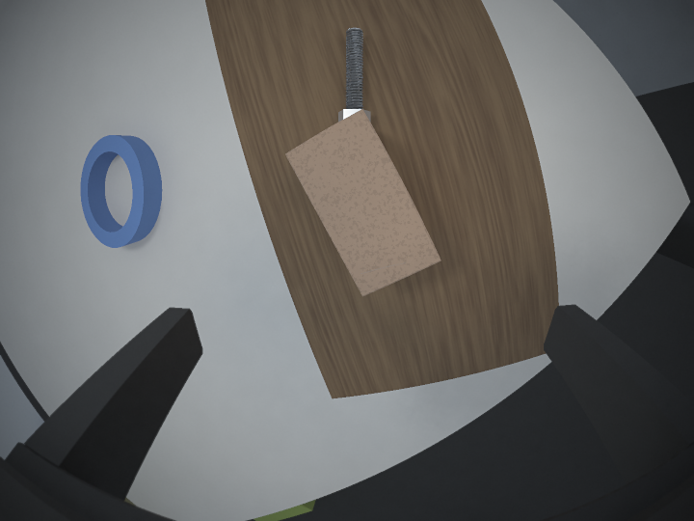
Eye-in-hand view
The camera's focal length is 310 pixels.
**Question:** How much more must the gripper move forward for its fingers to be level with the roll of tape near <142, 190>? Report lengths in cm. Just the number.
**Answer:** 15.4

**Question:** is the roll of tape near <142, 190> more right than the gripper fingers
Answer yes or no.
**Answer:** no

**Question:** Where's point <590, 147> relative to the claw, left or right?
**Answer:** right

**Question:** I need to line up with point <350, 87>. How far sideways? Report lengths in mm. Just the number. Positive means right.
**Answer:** -10

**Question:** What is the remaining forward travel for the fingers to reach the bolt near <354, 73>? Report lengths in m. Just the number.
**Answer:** 0.146

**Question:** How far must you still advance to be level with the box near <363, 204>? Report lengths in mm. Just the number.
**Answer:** 84

